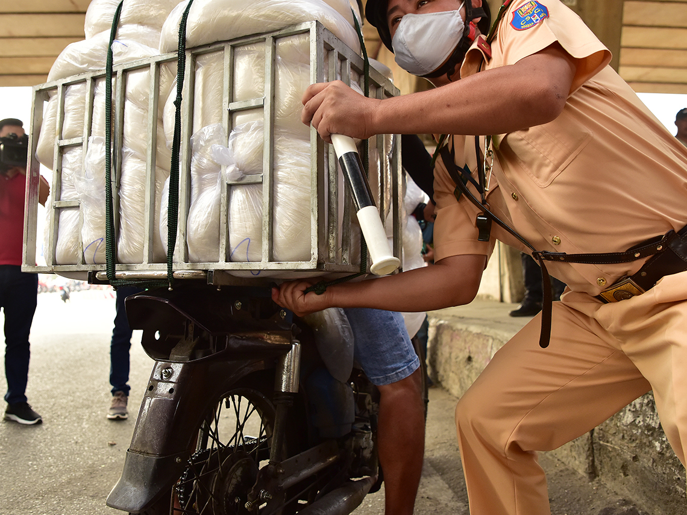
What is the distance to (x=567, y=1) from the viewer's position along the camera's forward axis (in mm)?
4773

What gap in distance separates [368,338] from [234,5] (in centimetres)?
119

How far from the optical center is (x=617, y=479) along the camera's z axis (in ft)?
8.30

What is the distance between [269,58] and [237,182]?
30cm

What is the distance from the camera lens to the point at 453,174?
1693mm

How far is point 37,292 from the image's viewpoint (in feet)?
12.7

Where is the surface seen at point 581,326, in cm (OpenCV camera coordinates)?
(66, 19, 157)

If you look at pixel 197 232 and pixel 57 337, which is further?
pixel 57 337

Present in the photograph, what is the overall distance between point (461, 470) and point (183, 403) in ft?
6.81

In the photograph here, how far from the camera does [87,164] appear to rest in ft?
5.06

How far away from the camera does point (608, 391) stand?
5.08 feet

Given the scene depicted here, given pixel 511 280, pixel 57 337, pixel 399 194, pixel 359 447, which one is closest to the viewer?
pixel 399 194

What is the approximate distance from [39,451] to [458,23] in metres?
3.17

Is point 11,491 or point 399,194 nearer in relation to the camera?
point 399,194

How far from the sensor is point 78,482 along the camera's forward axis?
2.74m

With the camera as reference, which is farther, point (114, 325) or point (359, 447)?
point (114, 325)

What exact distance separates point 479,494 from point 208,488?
2.51 feet

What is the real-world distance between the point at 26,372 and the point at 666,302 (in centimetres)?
392

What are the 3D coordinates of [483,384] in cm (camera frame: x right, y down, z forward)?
(40, 36, 160)

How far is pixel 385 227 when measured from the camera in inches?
67.7

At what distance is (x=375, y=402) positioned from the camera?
89.8 inches

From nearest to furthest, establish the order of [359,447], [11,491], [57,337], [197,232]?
[197,232], [359,447], [11,491], [57,337]

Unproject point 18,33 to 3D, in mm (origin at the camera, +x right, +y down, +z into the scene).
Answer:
(-4446, -3073, 7403)
